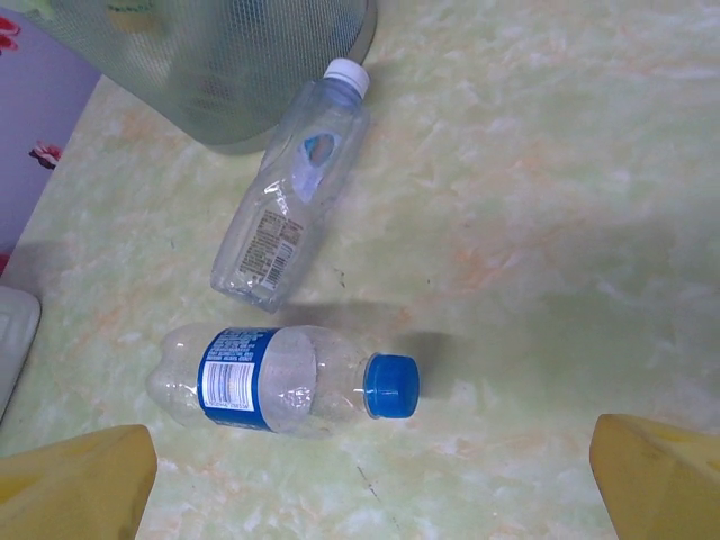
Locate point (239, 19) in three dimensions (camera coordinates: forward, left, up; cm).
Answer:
(27.6, 7.9, 16.0)

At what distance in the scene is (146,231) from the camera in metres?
0.418

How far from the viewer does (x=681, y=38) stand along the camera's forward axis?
0.242 m

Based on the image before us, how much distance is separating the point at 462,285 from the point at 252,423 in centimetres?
13.6

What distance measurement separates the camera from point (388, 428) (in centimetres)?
23.7

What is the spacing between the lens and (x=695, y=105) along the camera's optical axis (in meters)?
0.225

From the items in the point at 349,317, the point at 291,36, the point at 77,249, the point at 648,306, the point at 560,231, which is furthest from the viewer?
the point at 77,249

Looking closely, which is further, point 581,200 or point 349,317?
point 349,317

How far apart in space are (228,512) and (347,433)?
9.2 cm

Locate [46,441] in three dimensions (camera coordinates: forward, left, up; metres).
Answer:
(0.370, 0.270, -0.146)

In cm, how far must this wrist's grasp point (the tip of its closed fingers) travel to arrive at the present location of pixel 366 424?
15.9

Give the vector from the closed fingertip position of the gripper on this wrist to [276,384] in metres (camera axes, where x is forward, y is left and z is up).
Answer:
(0.121, 0.044, -0.019)

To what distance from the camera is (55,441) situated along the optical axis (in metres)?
0.364

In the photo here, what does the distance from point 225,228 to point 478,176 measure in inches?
8.23

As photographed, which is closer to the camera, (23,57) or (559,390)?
(559,390)

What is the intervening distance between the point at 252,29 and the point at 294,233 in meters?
0.138

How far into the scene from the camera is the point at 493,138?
0.901 feet

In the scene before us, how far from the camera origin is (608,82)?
0.253 m

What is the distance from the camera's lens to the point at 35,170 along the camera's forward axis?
622 mm

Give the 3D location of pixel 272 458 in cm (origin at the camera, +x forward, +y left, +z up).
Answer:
(26.3, 5.4, -11.3)

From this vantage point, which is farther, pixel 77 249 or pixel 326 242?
pixel 77 249

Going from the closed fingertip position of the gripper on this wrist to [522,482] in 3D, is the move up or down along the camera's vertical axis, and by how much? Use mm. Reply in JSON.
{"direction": "down", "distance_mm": 60}

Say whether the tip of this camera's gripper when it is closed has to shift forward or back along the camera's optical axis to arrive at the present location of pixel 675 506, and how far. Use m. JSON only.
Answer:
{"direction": "back", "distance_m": 0.025}

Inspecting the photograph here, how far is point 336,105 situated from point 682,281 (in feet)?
0.737

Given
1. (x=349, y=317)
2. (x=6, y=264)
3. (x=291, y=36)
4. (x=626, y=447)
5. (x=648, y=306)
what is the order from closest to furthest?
(x=626, y=447)
(x=648, y=306)
(x=349, y=317)
(x=291, y=36)
(x=6, y=264)

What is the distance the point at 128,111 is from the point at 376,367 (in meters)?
0.502

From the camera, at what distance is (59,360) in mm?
406
